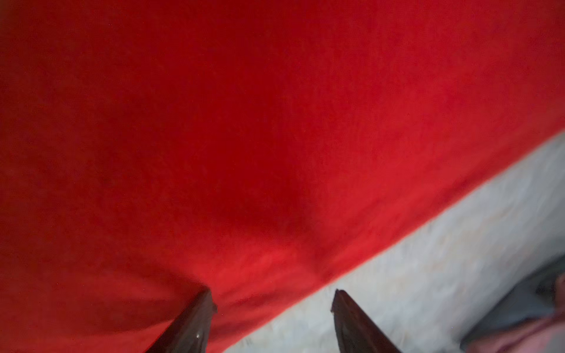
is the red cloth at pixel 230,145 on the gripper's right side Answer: no
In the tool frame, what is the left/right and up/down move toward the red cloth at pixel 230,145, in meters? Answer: Move the gripper 0.015 m left and 0.069 m up.
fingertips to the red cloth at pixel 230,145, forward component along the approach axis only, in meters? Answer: About 0.006 m along the axis.
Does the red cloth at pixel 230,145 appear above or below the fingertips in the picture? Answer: In the picture, the red cloth at pixel 230,145 is above the fingertips.
